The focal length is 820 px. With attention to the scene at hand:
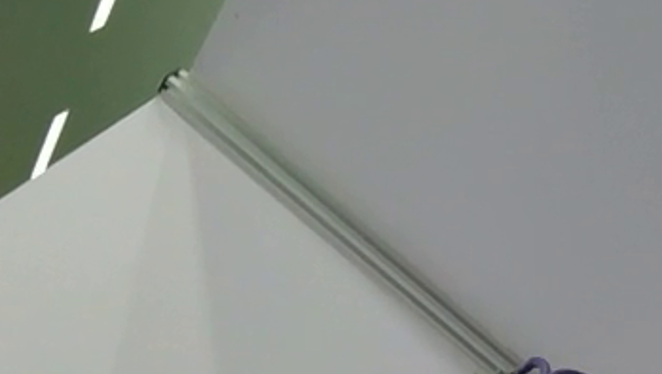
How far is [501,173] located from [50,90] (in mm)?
2460

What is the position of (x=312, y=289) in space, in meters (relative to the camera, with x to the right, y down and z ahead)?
(-0.020, 0.123, 1.007)

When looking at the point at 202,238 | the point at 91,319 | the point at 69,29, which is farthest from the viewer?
the point at 69,29

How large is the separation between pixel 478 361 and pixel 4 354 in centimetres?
54.5

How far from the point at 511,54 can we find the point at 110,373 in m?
0.496

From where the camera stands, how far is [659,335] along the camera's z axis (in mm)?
912

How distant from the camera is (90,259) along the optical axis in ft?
2.911

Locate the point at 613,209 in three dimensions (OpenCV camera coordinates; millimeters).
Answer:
(306, 22, 862)

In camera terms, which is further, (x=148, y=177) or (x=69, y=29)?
(x=69, y=29)

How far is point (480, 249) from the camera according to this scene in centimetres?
98.5

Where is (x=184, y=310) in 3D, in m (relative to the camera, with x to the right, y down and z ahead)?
(-0.147, 0.131, 0.907)

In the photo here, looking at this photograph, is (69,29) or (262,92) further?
(69,29)

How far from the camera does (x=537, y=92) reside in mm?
841

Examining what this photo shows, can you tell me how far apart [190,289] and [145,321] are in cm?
6.7

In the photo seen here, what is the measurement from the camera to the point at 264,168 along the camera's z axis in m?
1.061

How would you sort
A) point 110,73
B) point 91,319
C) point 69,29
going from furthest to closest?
point 110,73 → point 69,29 → point 91,319

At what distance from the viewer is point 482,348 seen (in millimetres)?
1051

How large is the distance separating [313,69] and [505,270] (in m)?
0.321

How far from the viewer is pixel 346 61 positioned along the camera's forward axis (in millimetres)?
948

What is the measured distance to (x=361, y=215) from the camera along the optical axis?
3.454 ft

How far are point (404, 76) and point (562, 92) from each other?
178 mm

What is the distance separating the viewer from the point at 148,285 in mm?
902

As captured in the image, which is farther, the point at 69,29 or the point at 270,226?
the point at 69,29
